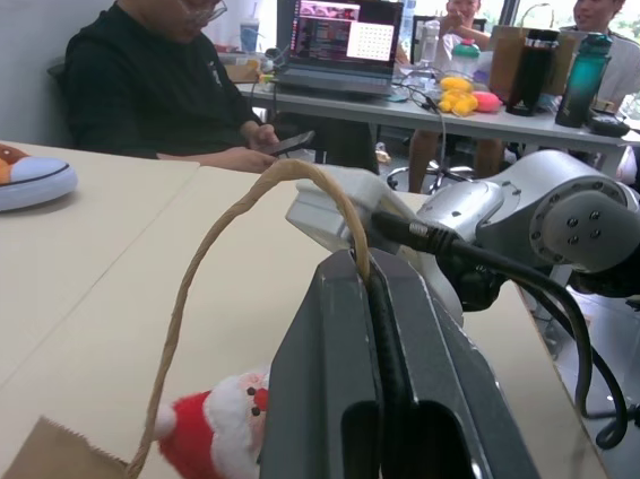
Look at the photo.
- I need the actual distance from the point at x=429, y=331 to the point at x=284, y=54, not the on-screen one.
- 1349 millimeters
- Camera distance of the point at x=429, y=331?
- 67 millimeters
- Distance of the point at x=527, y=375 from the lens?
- 359 millimeters
